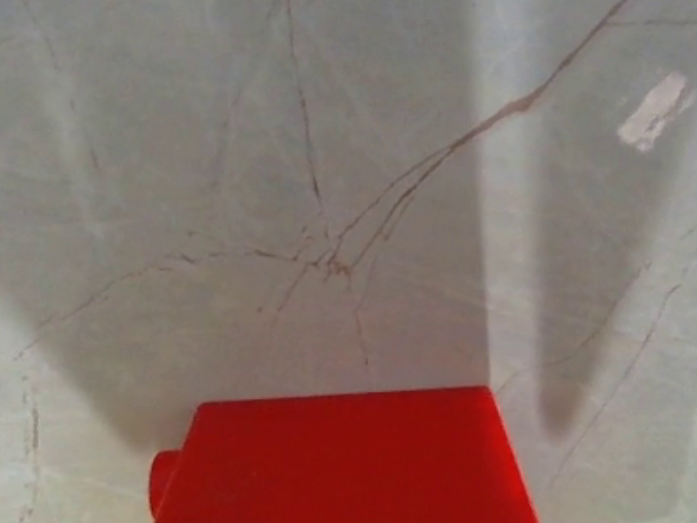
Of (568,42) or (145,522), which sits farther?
(145,522)

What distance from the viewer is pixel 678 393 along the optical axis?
0.088 meters

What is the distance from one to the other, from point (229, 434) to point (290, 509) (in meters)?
0.016

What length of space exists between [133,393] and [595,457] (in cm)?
6.3

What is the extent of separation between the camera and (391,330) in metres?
0.085

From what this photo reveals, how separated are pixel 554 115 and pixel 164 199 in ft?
0.148

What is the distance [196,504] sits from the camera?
0.072 m

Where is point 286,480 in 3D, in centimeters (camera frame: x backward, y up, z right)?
(-7.5, -2.4, -0.7)

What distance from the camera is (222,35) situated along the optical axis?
74 mm

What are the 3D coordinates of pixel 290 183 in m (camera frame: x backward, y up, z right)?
(-0.079, 0.009, -0.007)

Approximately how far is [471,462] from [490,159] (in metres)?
0.034

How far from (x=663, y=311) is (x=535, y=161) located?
0.085ft

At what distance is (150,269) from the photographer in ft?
0.271

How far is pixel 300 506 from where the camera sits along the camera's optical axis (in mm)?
71

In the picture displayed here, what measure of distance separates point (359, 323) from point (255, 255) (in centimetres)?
1.5

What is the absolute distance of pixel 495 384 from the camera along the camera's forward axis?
0.288 ft

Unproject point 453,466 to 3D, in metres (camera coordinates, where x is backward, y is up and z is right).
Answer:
(-0.074, -0.023, 0.012)

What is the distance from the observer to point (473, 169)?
0.078 metres

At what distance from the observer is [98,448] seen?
0.091 m

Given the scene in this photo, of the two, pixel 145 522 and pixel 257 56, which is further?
pixel 145 522
